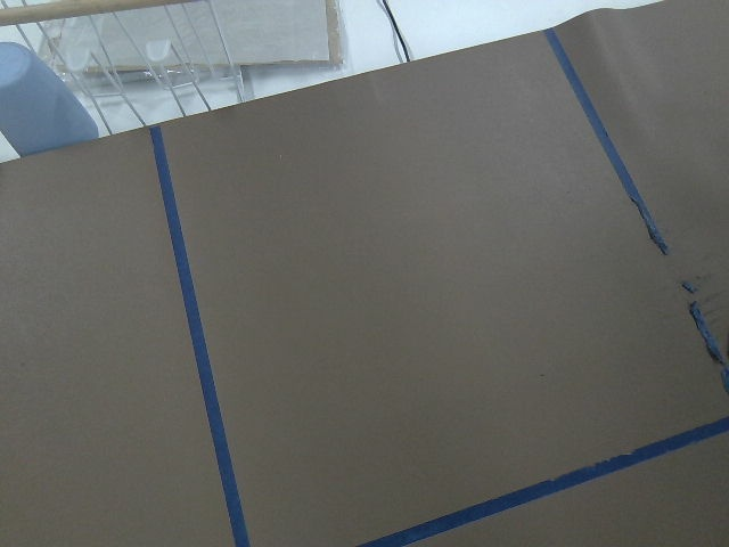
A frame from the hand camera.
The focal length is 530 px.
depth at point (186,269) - 45.3 cm
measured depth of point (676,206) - 47.9 cm
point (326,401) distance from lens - 42.0 cm
